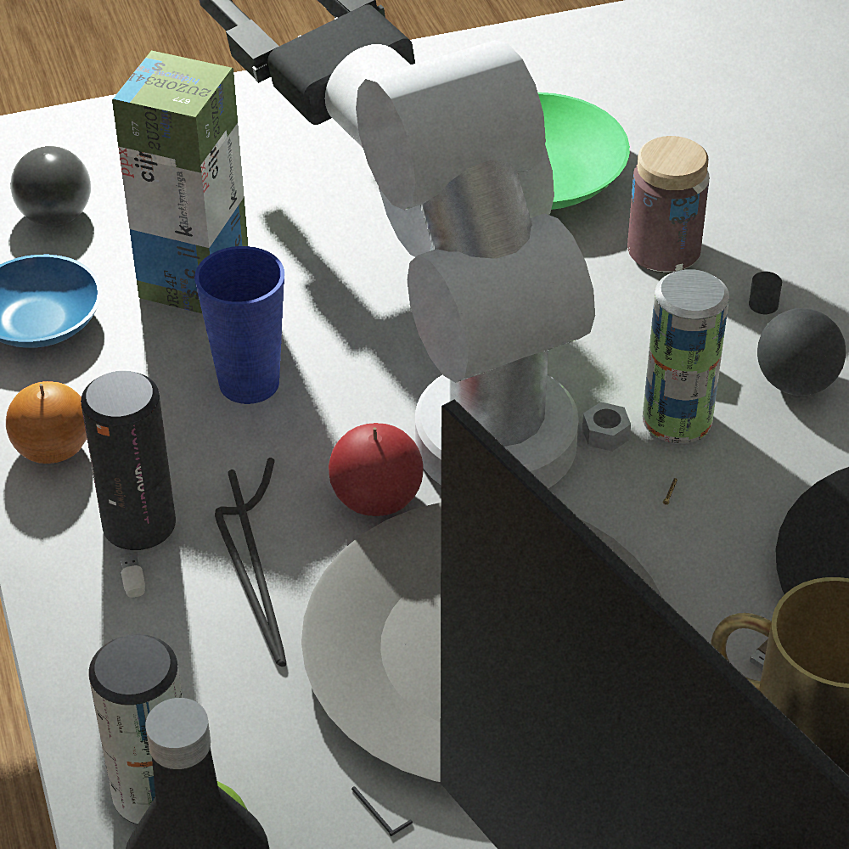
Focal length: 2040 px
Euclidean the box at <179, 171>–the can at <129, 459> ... 26 centimetres
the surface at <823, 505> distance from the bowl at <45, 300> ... 64 centimetres
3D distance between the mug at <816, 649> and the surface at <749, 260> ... 44 centimetres
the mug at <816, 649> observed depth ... 134 centimetres
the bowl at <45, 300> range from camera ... 165 centimetres
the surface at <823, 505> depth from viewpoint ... 147 centimetres
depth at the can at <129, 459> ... 139 centimetres
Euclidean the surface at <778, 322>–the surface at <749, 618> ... 33 centimetres
